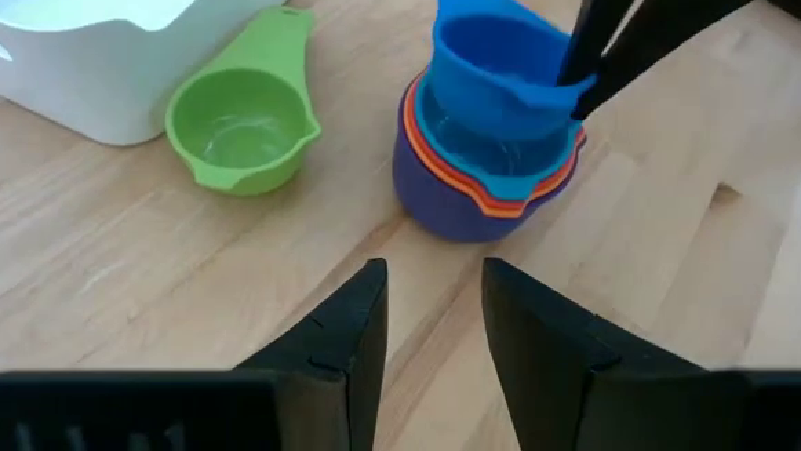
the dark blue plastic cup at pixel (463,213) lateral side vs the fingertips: right
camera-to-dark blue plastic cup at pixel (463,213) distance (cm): 19.3
